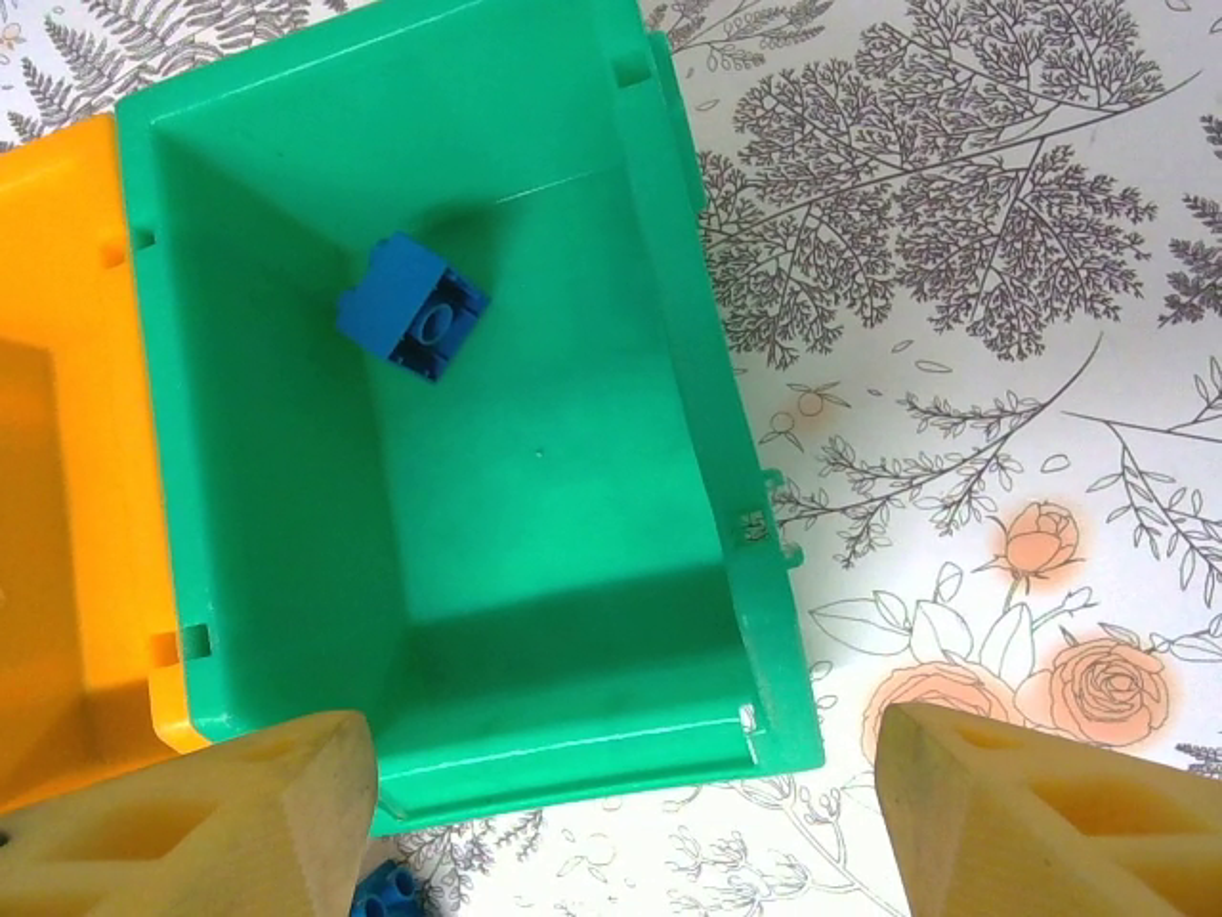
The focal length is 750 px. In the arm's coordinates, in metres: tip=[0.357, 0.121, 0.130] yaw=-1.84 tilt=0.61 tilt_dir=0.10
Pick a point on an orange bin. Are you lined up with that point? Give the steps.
Orange bin: at (90, 669)
Spot straight below the gripper: (723, 640)
Error right in the image: about -0.209 m
Error up in the image: about -0.011 m
Image right, in the arm's axes = (cos(yaw), sin(yaw)) = (cos(-1.84), sin(-1.84)) = (-0.266, -0.964)
Image up, in the arm's axes = (-sin(yaw), cos(yaw)) = (0.964, -0.266)
Move = error right * image right + error up * image up = -0.209 * (-0.266, -0.964) + (-0.011) * (0.964, -0.266) = (0.045, 0.204) m
New position = tip + move = (0.357, 0.121) + (0.045, 0.204) = (0.402, 0.325) m
Distance to move = sqrt(0.045^2 + 0.204^2) = 0.209 m
Lined up (within 0.02 m)? 0.209 >= 0.02, so no
